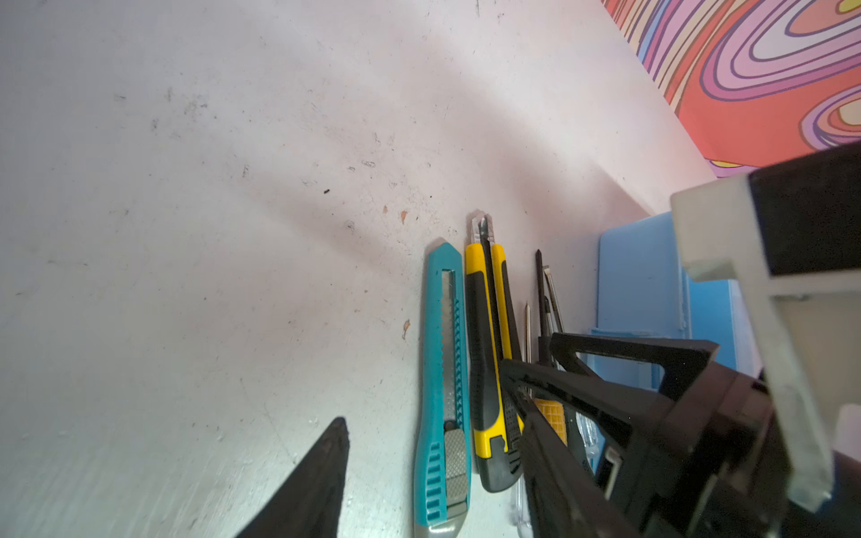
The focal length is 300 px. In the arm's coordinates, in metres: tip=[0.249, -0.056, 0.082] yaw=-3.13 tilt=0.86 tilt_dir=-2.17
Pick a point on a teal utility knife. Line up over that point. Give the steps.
Teal utility knife: at (442, 373)
Going straight down, the gripper lands at: (349, 396)
Offset right in the picture ≈ 0.053 m
Offset up in the picture ≈ 0.007 m
Picture right, in the arm's axes = (cos(yaw), sin(yaw)) = (cos(-3.13), sin(-3.13)) = (-1.000, -0.012)
Picture up, in the arm's axes = (-sin(yaw), cos(yaw)) = (0.012, -1.000)
Move = offset right × picture right + offset up × picture up = 0.053 × (-1.000, -0.012) + 0.007 × (0.012, -1.000) = (-0.053, -0.008) m
Goal = tip + move = (0.249, -0.056) + (-0.053, -0.008) = (0.196, -0.064) m
Length of the move = √((-0.053)² + (-0.008)²) = 0.054 m
Lined up before moving (within 0.02 m)? 0.054 ≥ 0.02, so no
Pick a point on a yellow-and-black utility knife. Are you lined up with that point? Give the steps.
Yellow-and-black utility knife: at (484, 349)
Going straight down, the gripper lands at: (349, 396)
Offset right in the picture ≈ 0.078 m
Offset up in the picture ≈ 0.020 m
Picture right, in the arm's axes = (cos(yaw), sin(yaw)) = (cos(-3.13), sin(-3.13)) = (-1.000, -0.012)
Picture up, in the arm's axes = (-sin(yaw), cos(yaw)) = (0.012, -1.000)
Move = offset right × picture right + offset up × picture up = 0.078 × (-1.000, -0.012) + 0.020 × (0.012, -1.000) = (-0.078, -0.021) m
Goal = tip + move = (0.249, -0.056) + (-0.078, -0.021) = (0.171, -0.077) m
Length of the move = √((-0.078)² + (-0.021)²) = 0.081 m
Lined up (within 0.02 m)? 0.081 ≥ 0.02, so no
